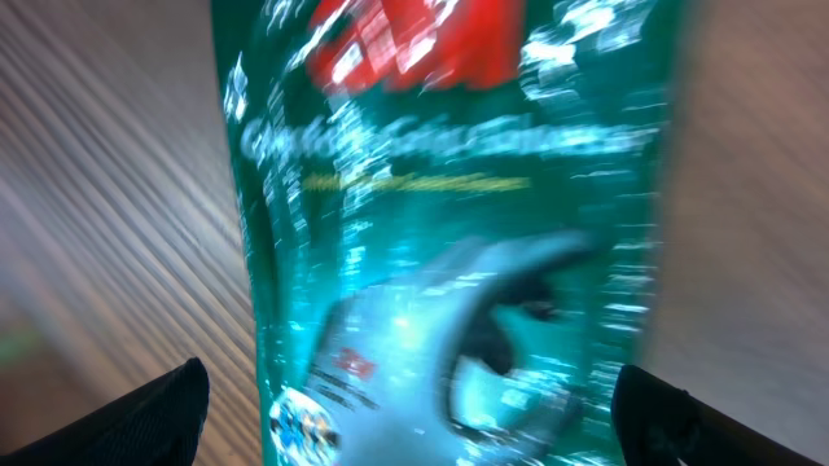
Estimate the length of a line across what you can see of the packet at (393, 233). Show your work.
Actual span ≈ 13.3 cm
Opposite edges: (244, 233), (653, 233)
Span in pixels = 653 − 244 = 409 px
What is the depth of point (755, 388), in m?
0.129
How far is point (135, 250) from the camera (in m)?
0.176
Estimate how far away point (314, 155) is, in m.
0.131
